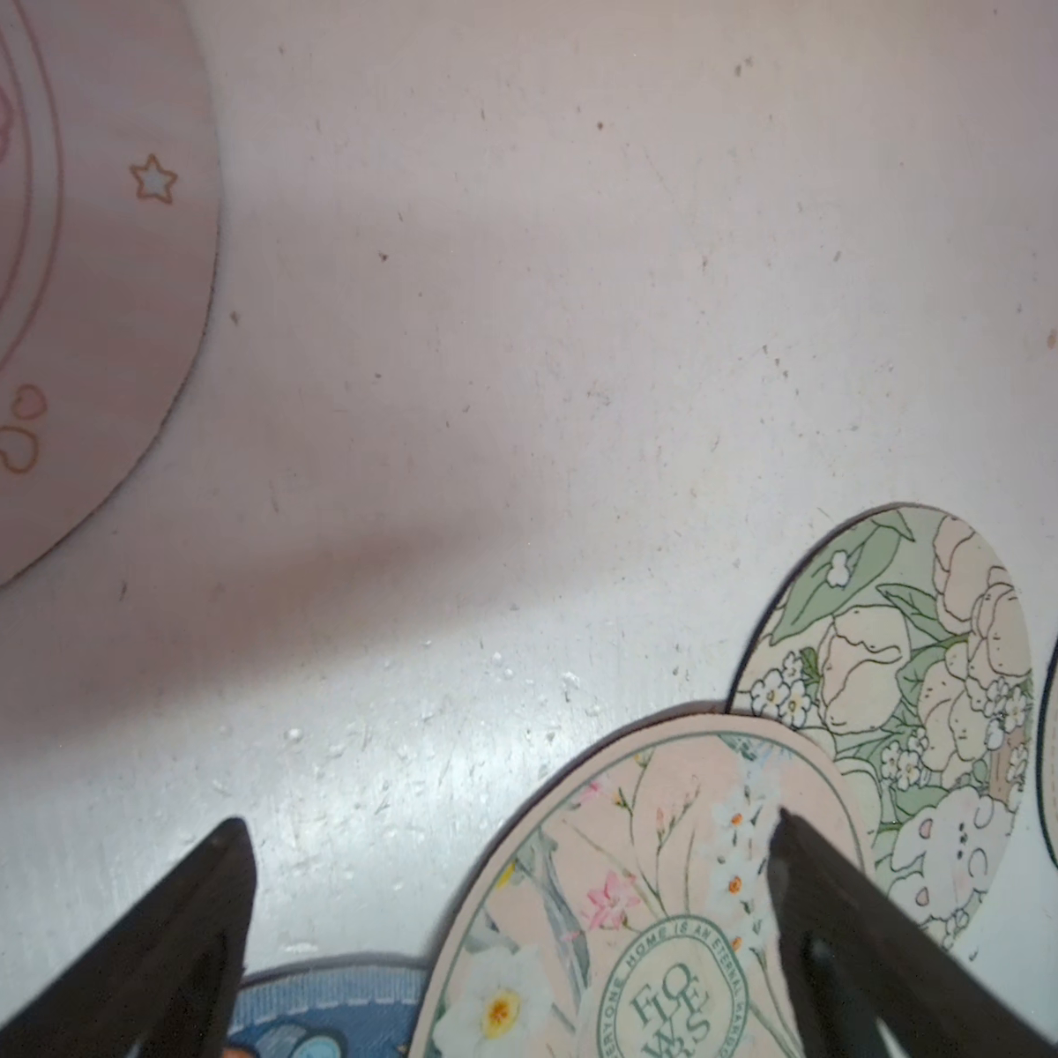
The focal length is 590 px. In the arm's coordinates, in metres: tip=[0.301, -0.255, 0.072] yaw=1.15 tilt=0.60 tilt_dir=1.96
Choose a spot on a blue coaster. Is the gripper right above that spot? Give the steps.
Blue coaster: pixel (311, 1011)
Where the gripper would land: (404, 728)
Offset right in the picture ≈ -0.024 m
Offset up in the picture ≈ -0.061 m
Picture right, in the arm's axes = (cos(yaw), sin(yaw)) = (cos(1.15), sin(1.15)) = (0.408, 0.913)
Picture up, in the arm's axes = (-sin(yaw), cos(yaw)) = (-0.913, 0.408)
Move = offset right × picture right + offset up × picture up = -0.024 × (0.408, 0.913) + (-0.061) × (-0.913, 0.408) = (0.046, -0.047) m
Goal = tip + move = (0.301, -0.255) + (0.046, -0.047) = (0.347, -0.302) m
Distance to move = √(0.046² + (-0.047)²) = 0.066 m
Lined up (within 0.02 m)? 0.066 ≥ 0.02, so no
